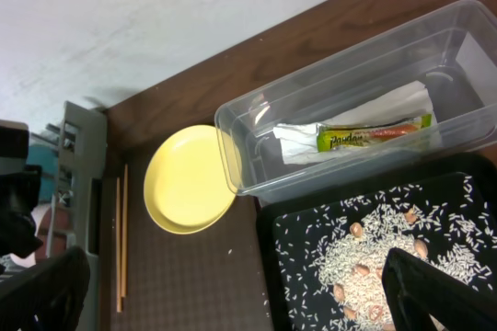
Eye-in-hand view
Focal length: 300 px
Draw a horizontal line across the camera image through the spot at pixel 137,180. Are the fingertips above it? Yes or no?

no

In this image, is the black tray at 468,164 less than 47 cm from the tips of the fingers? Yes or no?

yes

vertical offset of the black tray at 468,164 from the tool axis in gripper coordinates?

down by 6.9 cm

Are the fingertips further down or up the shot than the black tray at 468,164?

down

